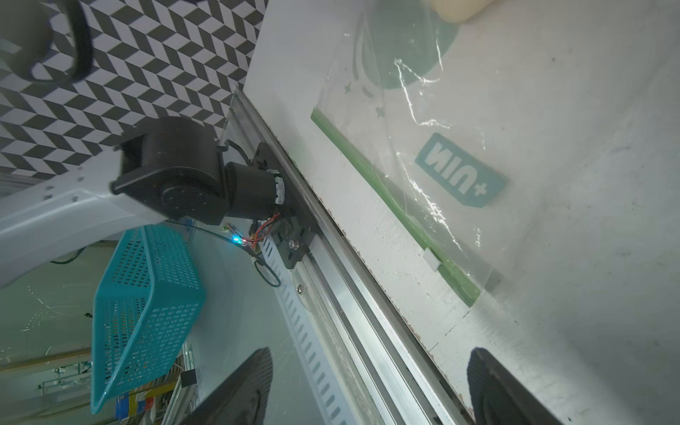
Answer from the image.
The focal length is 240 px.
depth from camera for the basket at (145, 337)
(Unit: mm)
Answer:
Maybe 410 millimeters.
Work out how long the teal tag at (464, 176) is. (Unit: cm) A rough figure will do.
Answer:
close to 6 centimeters
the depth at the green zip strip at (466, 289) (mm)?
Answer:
About 154 millimeters from the camera.
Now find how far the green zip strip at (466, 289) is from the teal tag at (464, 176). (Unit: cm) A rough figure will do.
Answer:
About 7 centimeters.
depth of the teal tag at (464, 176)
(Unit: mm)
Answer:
158 millimeters.
